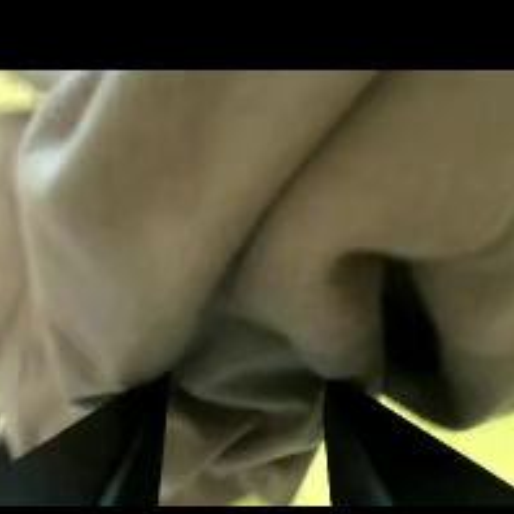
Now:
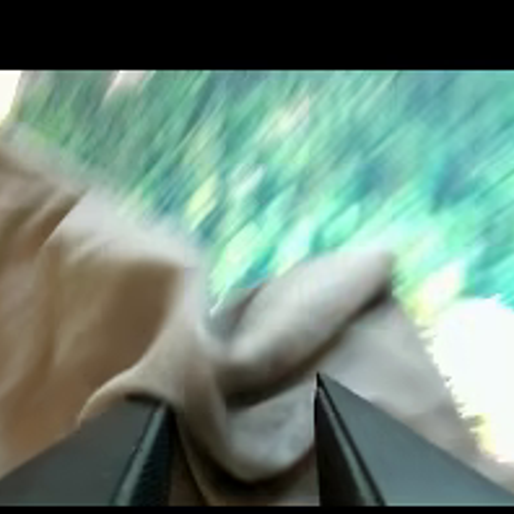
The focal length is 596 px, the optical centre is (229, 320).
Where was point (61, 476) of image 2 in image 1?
on the gripper
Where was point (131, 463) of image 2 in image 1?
on the gripper
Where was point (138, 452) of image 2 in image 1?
on the gripper
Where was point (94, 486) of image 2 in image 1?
on the gripper
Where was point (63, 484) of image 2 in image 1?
on the gripper
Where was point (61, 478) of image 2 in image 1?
on the gripper
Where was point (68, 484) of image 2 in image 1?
on the gripper
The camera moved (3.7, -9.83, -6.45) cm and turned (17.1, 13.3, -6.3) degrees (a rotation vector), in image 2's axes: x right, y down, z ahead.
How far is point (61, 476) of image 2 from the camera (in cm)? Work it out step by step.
In image 1: it moves with the camera, so can't triangulate
Depth ≈ 10.6 cm
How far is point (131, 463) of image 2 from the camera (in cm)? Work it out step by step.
In image 1: it moves with the camera, so can't triangulate
Depth ≈ 11.5 cm
